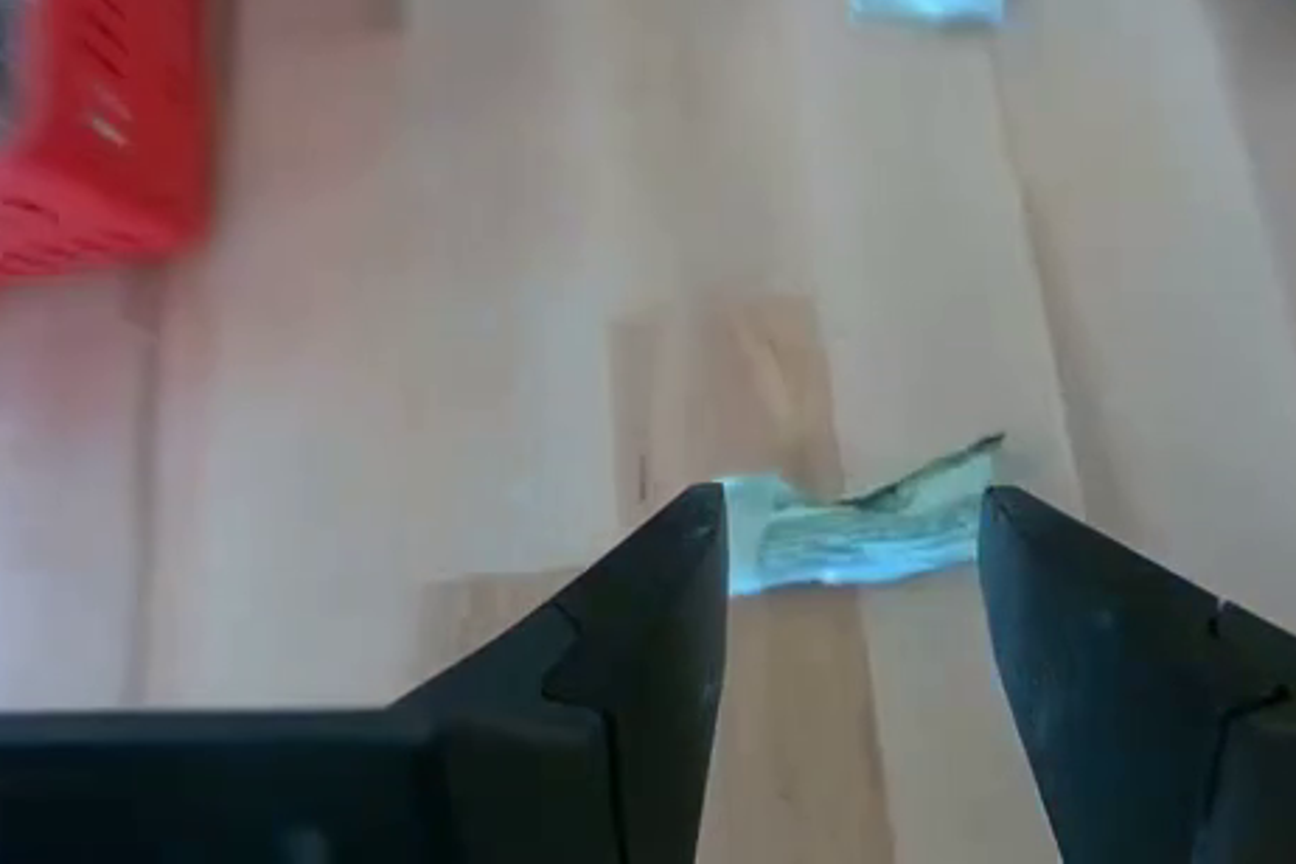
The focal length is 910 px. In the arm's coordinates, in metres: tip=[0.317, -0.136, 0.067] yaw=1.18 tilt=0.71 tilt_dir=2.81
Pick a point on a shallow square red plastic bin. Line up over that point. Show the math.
Shallow square red plastic bin: at (82, 194)
Going straight down, the gripper lands at: (849, 582)
Offset right in the image ≈ -0.135 m
Offset up in the image ≈ 0.065 m
Image right, in the arm's axes = (cos(yaw), sin(yaw)) = (cos(1.18), sin(1.18)) = (0.381, 0.925)
Image up, in the arm's axes = (-sin(yaw), cos(yaw)) = (-0.925, 0.381)
Move = offset right × image right + offset up × image up = -0.135 × (0.381, 0.925) + 0.065 × (-0.925, 0.381) = (-0.112, -0.100) m
Goal = tip + move = (0.317, -0.136) + (-0.112, -0.100) = (0.205, -0.236) m
Length of the move = √((-0.112)² + (-0.100)²) = 0.150 m
Lined up before moving (within 0.02 m)? 0.150 ≥ 0.02, so no
